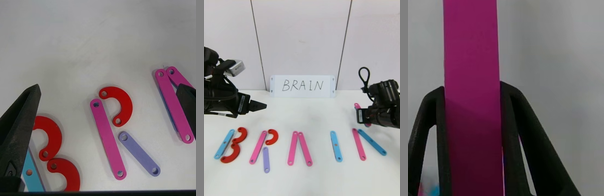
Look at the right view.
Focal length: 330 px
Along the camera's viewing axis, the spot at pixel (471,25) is 12.4 centimetres out.
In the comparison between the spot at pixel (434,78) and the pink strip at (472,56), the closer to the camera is the pink strip at (472,56).
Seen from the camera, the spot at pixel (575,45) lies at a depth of 18.8 centimetres.
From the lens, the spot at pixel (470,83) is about 12.3 centimetres away.
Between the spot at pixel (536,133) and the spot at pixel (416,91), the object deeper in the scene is the spot at pixel (416,91).
